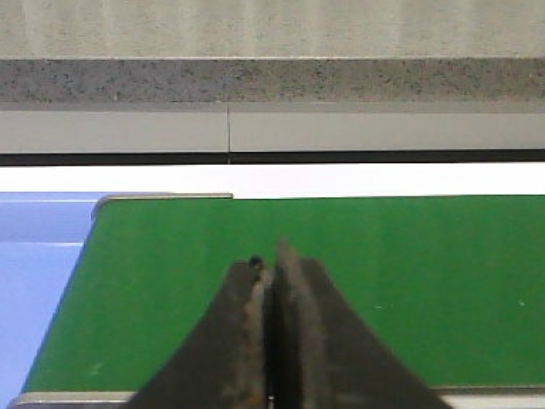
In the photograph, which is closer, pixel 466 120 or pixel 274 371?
pixel 274 371

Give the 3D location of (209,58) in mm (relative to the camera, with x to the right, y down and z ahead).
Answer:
(-50, -114, 541)

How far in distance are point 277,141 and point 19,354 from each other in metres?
0.280

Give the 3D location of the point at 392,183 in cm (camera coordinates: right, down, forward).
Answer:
(9.6, -1.7, 55.8)

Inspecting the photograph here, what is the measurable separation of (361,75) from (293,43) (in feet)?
0.216

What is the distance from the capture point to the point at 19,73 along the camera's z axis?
0.543m

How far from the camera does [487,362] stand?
282mm

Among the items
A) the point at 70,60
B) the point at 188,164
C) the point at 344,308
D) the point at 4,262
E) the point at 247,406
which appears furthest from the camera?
the point at 188,164

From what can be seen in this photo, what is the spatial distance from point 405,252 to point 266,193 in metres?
0.211

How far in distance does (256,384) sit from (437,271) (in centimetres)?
27.0

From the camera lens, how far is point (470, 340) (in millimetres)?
293

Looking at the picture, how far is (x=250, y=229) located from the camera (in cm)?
36.9

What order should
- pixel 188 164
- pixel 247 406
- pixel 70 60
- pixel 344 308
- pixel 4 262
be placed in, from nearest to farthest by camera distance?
pixel 247 406, pixel 344 308, pixel 4 262, pixel 70 60, pixel 188 164

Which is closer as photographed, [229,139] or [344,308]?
[344,308]

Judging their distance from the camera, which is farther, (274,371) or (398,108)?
(398,108)

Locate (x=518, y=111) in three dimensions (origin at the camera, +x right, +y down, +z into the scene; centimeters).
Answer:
(20.1, -7.6, 57.1)

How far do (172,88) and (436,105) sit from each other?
213mm

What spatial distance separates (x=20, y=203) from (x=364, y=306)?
26.3cm

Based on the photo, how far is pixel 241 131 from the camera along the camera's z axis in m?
0.581

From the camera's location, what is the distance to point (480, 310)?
31.0 centimetres

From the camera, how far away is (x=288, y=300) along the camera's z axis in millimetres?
98

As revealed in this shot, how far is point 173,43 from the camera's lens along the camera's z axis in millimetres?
570

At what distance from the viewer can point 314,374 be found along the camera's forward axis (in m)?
0.079
